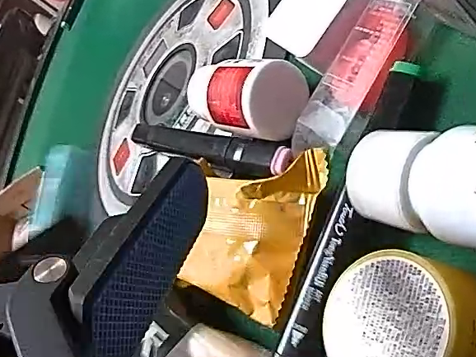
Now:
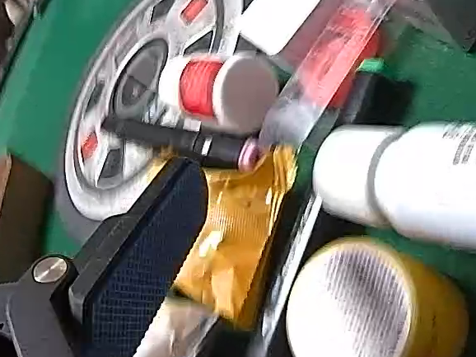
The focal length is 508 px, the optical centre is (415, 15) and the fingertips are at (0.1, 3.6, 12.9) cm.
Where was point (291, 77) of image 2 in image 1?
[321, 80]
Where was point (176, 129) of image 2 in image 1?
[208, 135]
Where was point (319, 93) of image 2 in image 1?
[349, 96]
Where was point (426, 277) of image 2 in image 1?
[464, 282]
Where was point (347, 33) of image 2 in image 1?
[376, 33]
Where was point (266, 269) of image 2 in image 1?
[300, 273]
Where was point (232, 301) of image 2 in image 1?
[269, 307]
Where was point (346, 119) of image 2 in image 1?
[377, 124]
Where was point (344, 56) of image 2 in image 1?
[374, 57]
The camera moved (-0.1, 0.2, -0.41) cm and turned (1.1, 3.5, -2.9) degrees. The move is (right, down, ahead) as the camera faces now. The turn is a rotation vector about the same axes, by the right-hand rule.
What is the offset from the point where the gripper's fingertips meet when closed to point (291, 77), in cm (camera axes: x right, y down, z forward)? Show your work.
In image 1: (321, 80)
Lens distortion: small
With the camera's turn undone = (321, 80) rotated by (-1.1, -3.5, 2.9) degrees = (285, 85)
Parallax in y = 85 - 77 = 8 px, too small to triangulate
Estimated depth ≈ 19.6 cm
Right of the camera = (x - centre x) * depth / focal length = (291 - 415) * 19.6 / 508 = -4.8 cm
Down from the camera = (y - centre y) * depth / focal length = (77 - 15) * 19.6 / 508 = 2.4 cm
Offset = (right, down, depth) - fingertips = (-4.8, 2.4, 19.6) - (0.1, 3.6, 12.9) = (-4.9, -1.2, 6.7) cm
Between the fingers? no
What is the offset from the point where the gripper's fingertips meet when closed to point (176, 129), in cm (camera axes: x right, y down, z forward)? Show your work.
In image 1: (208, 135)
Lens distortion: too large to triangulate
Estimated depth ≈ 21.8 cm
Right of the camera ≈ -11.3 cm
Down from the camera ≈ 5.4 cm
Offset = (right, down, depth) - fingertips = (-11.3, 5.4, 21.8) - (0.1, 3.6, 12.9) = (-11.4, 1.8, 8.9) cm
Between the fingers? no
